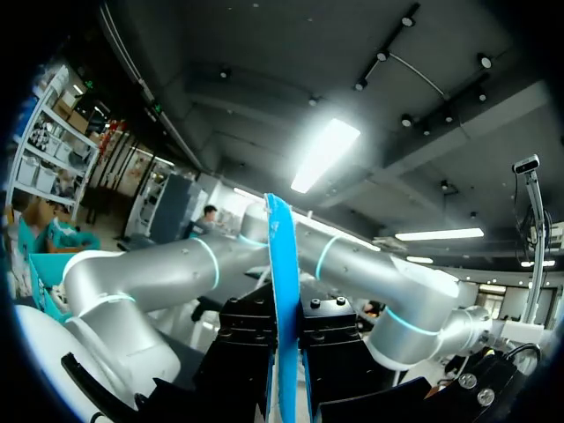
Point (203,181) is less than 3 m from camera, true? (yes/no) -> no
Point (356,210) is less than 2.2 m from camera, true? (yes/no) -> no
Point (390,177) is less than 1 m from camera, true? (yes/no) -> no
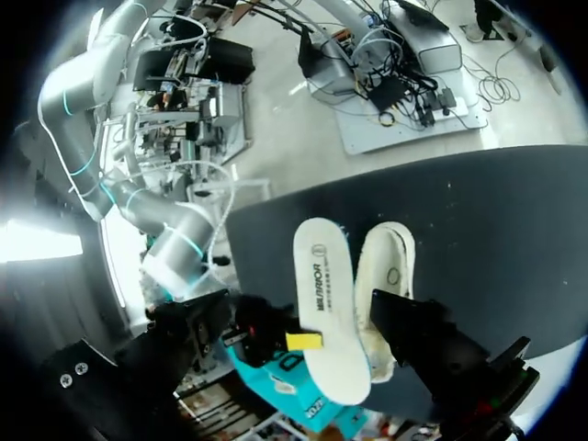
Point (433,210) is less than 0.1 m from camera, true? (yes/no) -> no
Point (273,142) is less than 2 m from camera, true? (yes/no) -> yes
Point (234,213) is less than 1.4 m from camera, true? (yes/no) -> yes
